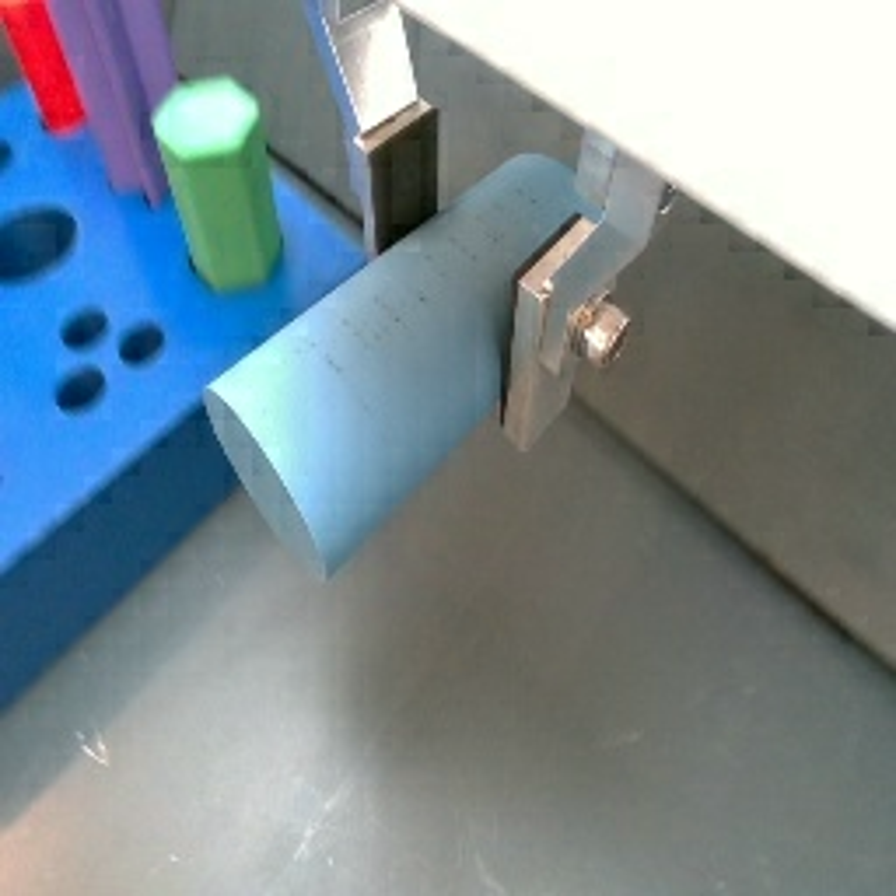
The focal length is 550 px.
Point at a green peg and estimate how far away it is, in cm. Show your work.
Location: (222, 176)
Edges: (173, 193), (270, 174)
Size in the image = sqrt((270 - 173)^2 + (193 - 174)^2) = 99 px
Actual size ≈ 3.8 cm
Distance = focal length * actual size / size in the image = 550 * 3.8 / 99 = 21.1 cm
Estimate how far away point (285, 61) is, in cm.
36.5
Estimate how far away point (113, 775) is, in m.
0.198
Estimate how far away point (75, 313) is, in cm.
23.4
